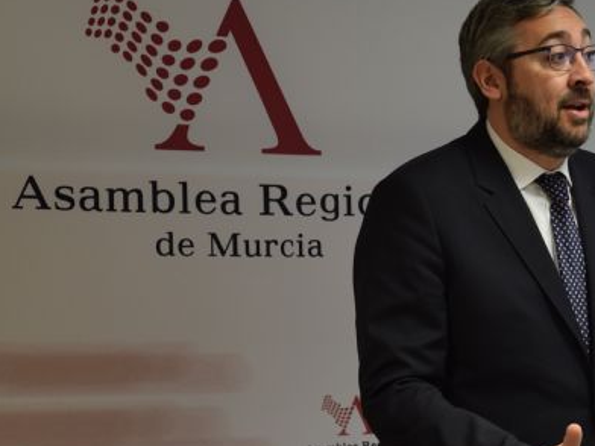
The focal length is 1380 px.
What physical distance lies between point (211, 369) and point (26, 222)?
2.27ft

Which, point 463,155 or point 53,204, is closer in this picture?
point 463,155

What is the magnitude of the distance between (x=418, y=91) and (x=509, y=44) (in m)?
1.77

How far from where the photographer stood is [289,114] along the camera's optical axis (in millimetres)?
4328

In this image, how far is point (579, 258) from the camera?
265 centimetres

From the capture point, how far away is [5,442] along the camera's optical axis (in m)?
3.84

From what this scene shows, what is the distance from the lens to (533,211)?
270 centimetres

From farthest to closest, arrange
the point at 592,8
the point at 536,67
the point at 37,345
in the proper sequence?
the point at 592,8, the point at 37,345, the point at 536,67

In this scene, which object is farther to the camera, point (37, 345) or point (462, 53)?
point (37, 345)

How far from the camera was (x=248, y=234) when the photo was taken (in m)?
4.21

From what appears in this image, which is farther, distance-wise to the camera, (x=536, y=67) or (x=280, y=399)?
(x=280, y=399)

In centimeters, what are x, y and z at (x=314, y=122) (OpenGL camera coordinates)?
(6, 32, -437)

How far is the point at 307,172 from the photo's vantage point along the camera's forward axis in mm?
4326

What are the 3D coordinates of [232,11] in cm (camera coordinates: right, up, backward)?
(-20, 65, -428)

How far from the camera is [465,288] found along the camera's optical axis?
2.54m

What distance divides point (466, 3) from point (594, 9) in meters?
0.52

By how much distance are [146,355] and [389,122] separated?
112 centimetres

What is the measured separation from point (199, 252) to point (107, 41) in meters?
0.68

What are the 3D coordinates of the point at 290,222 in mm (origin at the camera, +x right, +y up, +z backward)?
(-21, 2, -4277)

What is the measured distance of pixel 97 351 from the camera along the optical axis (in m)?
3.97

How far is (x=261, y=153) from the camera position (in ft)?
14.0

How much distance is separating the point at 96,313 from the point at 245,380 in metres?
0.50

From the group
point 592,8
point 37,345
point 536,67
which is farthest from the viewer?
point 592,8
